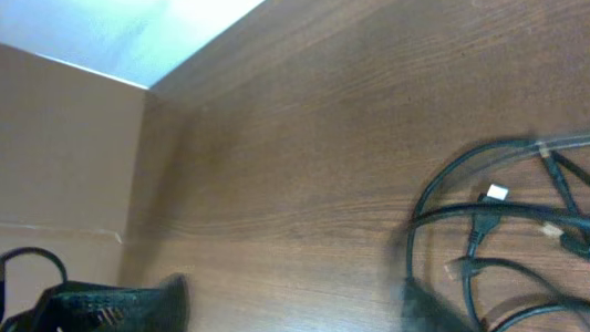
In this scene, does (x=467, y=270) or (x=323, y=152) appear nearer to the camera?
(x=467, y=270)

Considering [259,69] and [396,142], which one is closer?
[396,142]

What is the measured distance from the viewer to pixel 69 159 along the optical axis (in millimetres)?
872

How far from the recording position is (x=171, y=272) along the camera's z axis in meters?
0.708

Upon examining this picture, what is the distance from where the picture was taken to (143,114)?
1.010 m

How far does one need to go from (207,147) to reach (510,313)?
21.92 inches

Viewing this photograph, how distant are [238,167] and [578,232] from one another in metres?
0.458

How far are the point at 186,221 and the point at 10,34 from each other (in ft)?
1.914

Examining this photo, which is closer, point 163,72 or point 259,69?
point 259,69

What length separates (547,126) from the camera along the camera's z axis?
28.0 centimetres

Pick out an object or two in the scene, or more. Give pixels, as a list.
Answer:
- cables [523, 220]

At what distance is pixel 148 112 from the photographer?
38.79 inches

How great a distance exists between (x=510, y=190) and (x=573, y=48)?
122 millimetres

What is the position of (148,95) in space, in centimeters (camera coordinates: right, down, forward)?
(-41.2, -19.8, 101.2)

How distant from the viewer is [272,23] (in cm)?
60.5

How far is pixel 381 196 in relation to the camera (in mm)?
383

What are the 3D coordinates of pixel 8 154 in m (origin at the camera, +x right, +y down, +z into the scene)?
(-0.638, -0.026, 0.797)

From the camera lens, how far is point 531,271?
0.271 metres
